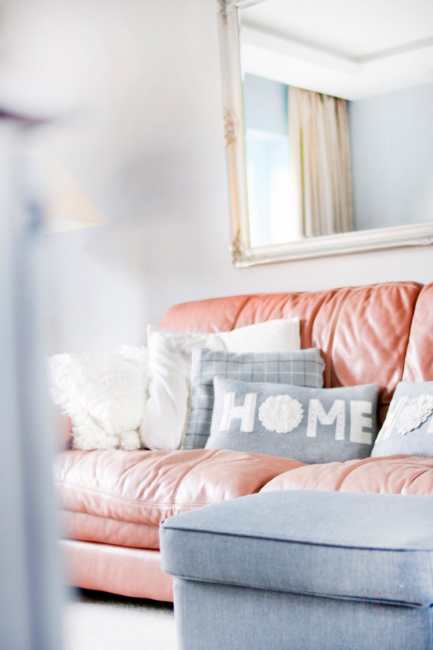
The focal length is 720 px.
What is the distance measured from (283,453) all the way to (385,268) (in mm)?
889

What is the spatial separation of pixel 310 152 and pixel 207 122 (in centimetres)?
57

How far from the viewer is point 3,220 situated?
10.8 inches

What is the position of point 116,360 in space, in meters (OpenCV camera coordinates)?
(-0.34, 0.12, 2.46)

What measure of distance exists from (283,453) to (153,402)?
1.68 ft

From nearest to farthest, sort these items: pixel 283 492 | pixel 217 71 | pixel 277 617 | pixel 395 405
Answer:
1. pixel 277 617
2. pixel 283 492
3. pixel 395 405
4. pixel 217 71

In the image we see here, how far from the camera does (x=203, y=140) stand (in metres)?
3.10

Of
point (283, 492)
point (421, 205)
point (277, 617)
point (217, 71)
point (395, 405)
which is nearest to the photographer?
point (277, 617)

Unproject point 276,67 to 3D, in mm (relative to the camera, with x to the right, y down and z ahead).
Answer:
(232, -999, 2805)

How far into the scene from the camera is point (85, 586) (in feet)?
6.69

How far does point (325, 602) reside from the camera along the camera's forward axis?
110cm

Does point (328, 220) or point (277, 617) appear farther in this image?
point (328, 220)

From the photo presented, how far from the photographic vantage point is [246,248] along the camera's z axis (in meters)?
2.94

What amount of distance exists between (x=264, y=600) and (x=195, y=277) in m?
2.07

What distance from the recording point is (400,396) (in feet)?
6.61

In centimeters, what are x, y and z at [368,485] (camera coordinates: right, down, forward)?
(33, 35, 158)

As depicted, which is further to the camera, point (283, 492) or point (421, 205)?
point (421, 205)

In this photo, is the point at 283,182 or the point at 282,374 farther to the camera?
the point at 283,182

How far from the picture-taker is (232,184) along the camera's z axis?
9.73ft

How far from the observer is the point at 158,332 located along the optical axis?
258 centimetres

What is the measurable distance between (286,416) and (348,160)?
1.07 m

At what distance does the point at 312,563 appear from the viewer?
109 centimetres

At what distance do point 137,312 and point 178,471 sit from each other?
5.11 feet
